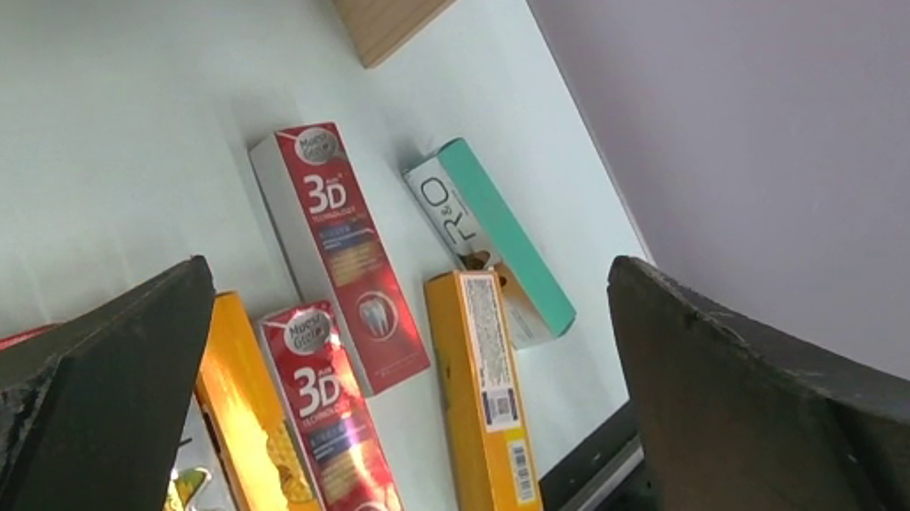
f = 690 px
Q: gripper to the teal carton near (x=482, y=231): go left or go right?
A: Right, that's it.
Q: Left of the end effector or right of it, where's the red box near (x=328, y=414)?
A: Left!
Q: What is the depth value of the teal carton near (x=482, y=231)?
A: Depth: 0.571 metres.
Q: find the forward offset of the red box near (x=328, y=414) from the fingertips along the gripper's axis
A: About 0.087 metres.
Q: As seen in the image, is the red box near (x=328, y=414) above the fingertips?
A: No.
